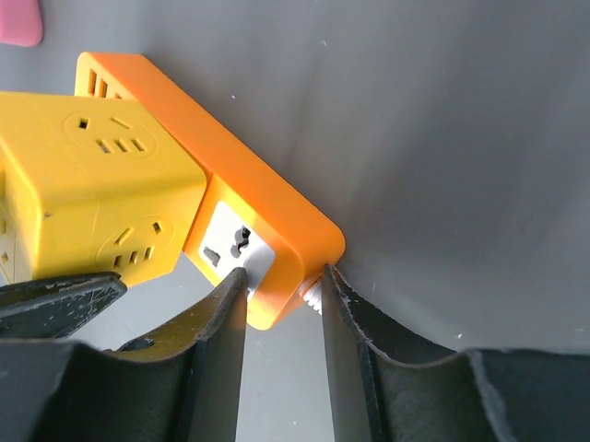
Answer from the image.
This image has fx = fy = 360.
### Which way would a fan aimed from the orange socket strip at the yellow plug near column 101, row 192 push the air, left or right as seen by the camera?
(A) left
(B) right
A

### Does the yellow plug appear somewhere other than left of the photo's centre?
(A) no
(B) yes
A

